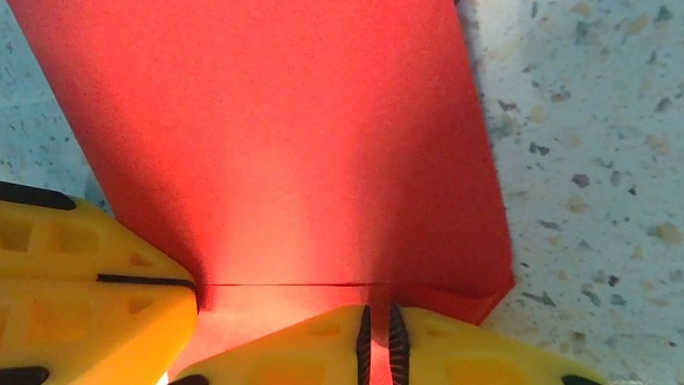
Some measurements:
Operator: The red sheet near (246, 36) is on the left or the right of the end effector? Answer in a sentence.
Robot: It's left for the red sheet near (246, 36).
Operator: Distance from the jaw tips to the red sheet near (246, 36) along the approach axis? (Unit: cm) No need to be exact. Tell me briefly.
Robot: The red sheet near (246, 36): 2 centimetres.
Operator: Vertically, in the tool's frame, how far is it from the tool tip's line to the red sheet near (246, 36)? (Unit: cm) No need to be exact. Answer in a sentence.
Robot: Jog 5 centimetres up.
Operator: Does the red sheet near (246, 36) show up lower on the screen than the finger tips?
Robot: No.
